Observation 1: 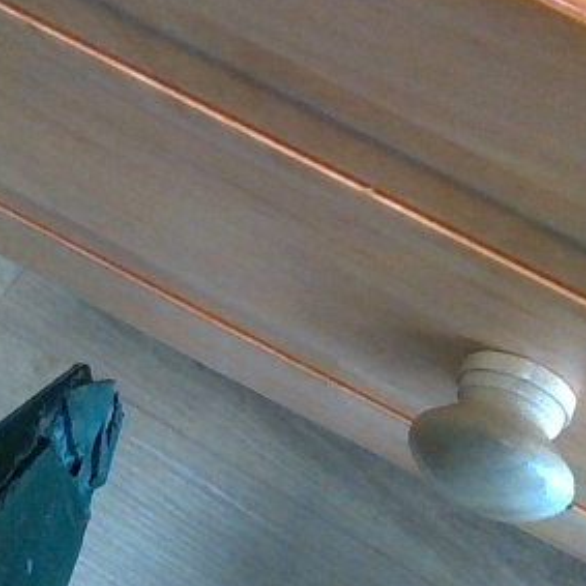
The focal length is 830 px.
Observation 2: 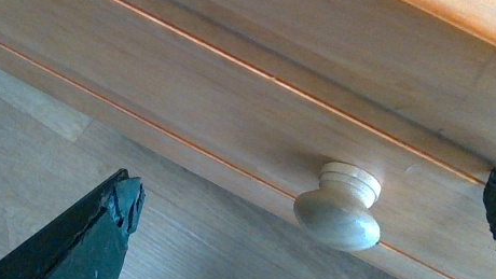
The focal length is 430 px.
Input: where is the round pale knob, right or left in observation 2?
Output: right
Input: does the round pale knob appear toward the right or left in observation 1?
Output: right
